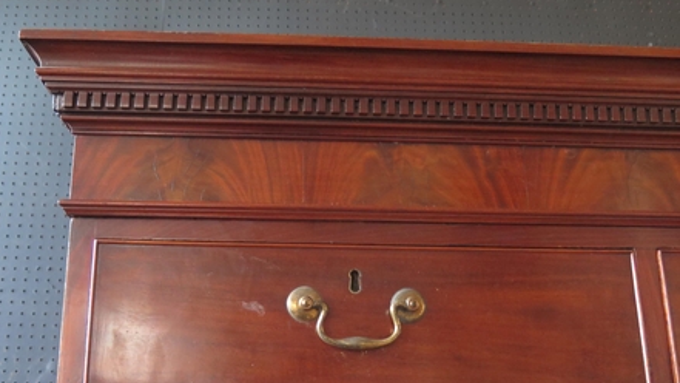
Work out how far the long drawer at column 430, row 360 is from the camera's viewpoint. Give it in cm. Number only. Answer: 82.3
